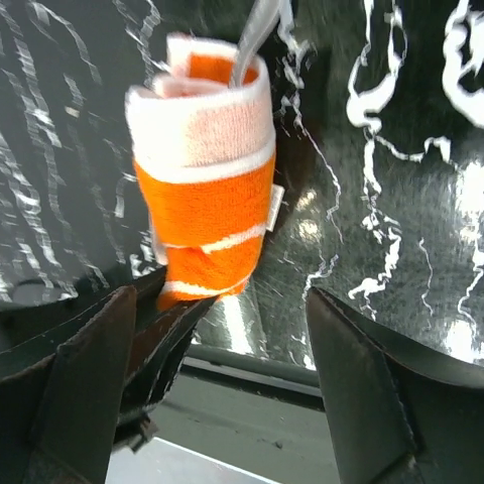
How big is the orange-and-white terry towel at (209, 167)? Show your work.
True span ≈ 12.6 cm
Opposite edges: (187, 36), (230, 293)
Span in the image = √((230 - 187)² + (293 - 36)²) = 261 px
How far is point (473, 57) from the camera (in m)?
0.152
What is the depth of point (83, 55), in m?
0.237
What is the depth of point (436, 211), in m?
0.188
